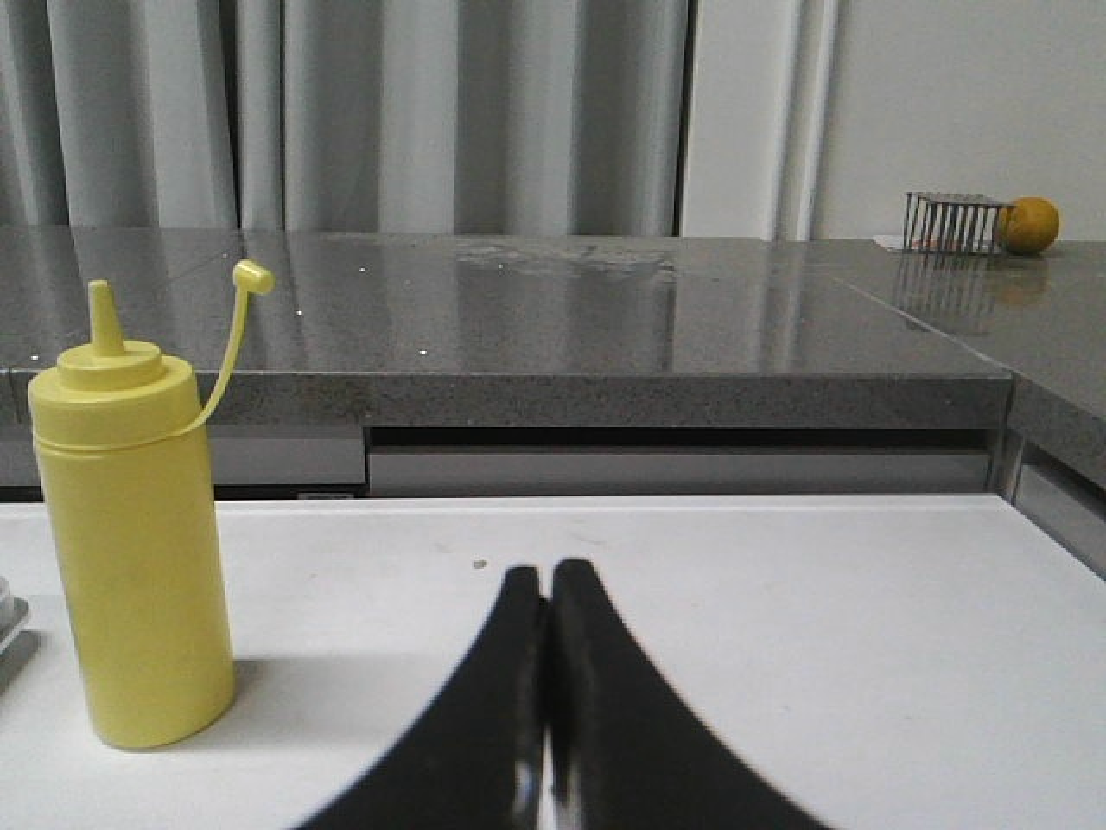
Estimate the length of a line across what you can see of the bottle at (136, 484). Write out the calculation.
Real size ~ 17.6 cm
Edge pixels: (112, 745), (149, 344)
Size in the image = sqrt((149 - 112)**2 + (745 - 344)**2) = 403 px
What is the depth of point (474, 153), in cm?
116.3
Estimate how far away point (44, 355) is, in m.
0.589
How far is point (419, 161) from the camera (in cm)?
116.0
